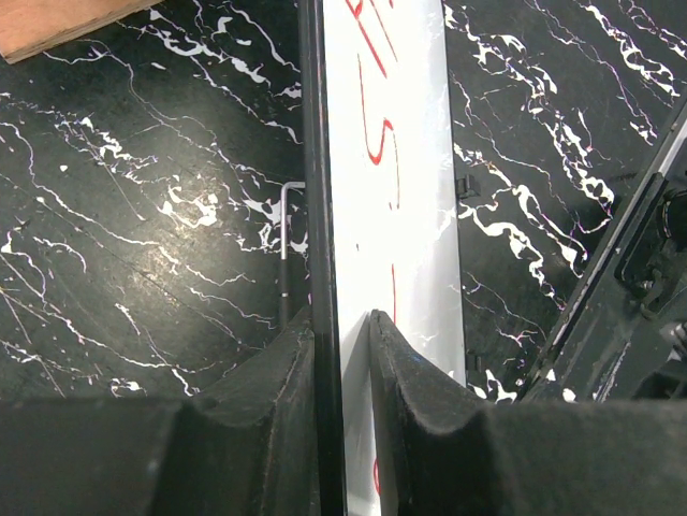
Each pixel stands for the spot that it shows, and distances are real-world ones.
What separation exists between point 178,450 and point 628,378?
0.534 m

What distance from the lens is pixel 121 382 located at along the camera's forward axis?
12.99 inches

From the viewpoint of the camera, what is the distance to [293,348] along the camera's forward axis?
104 millimetres

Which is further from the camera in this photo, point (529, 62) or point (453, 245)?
point (529, 62)

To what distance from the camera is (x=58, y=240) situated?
0.324m

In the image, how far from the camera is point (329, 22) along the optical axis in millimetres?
129

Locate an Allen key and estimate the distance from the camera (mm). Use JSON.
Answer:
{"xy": [283, 253], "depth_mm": 364}

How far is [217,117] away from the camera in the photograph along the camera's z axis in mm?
360

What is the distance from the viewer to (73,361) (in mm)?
322

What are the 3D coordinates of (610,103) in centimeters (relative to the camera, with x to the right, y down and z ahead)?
(27.9, -16.1, 47.7)

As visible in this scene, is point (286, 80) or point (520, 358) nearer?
point (286, 80)

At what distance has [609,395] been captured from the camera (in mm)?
453

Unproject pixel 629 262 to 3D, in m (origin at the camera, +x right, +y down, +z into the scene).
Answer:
(0.290, 0.005, 0.461)

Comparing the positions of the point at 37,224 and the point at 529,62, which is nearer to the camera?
the point at 37,224

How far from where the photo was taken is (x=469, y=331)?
41.3 cm

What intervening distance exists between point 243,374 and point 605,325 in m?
0.466

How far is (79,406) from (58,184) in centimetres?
34.9

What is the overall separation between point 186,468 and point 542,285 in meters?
0.452

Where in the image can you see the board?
[388, 108]
